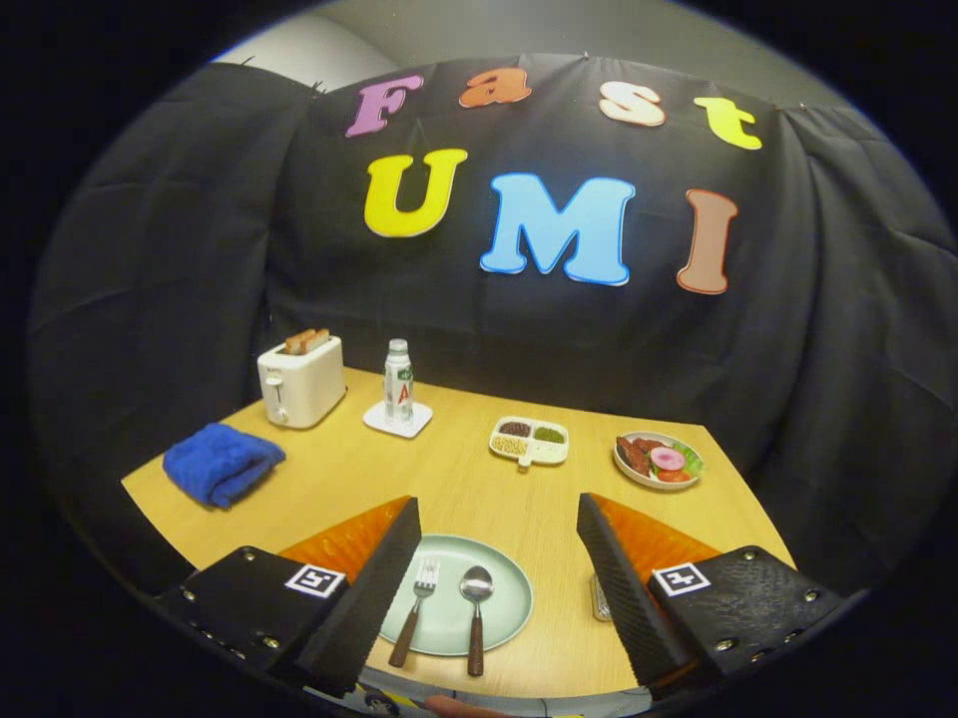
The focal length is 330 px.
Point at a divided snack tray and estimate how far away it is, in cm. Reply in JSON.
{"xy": [530, 441], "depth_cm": 65.5}
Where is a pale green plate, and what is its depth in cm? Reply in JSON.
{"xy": [503, 598], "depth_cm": 29.5}
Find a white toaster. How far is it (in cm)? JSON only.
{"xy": [302, 379], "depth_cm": 57.5}
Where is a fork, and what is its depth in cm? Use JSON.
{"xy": [414, 610], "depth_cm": 26.1}
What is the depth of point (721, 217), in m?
0.618
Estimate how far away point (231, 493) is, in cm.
33.7
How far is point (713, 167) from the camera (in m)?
0.569
